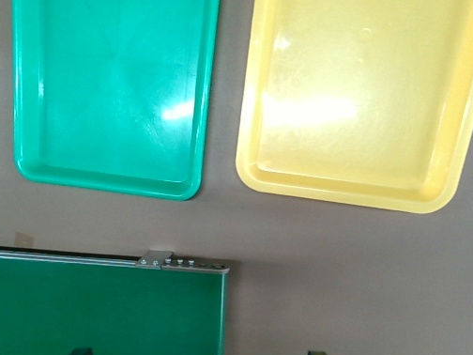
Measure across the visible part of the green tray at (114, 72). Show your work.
Actual size ≈ 25.2 cm
Edge pixels: (14, 100), (207, 100)
Apparent size = 207 − 14 = 193 px
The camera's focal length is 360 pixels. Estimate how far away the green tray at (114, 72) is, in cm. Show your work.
Depth = focal length × actual size ÷ apparent size = 360 × 25.2 ÷ 193 = 47.0 cm
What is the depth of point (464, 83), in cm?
41.2
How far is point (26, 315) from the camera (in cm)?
47.4
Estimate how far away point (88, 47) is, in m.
0.46
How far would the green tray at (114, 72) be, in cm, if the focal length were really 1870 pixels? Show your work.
Depth = focal length × actual size ÷ apparent size = 1870 × 25.2 ÷ 193 = 244.2 cm
